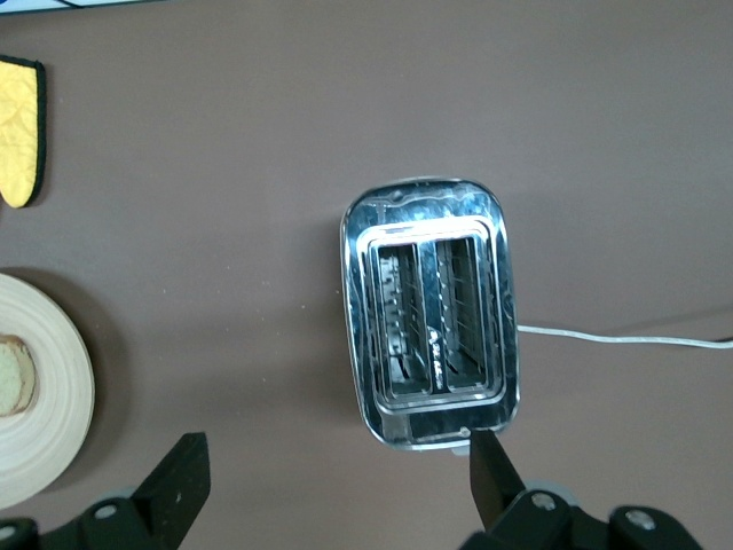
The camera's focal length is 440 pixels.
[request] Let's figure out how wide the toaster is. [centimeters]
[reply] It measures about 15.5 centimetres.
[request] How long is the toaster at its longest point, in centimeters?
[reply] Somewhere around 24.8 centimetres.
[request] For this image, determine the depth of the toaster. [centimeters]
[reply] It's about 40.2 centimetres away.
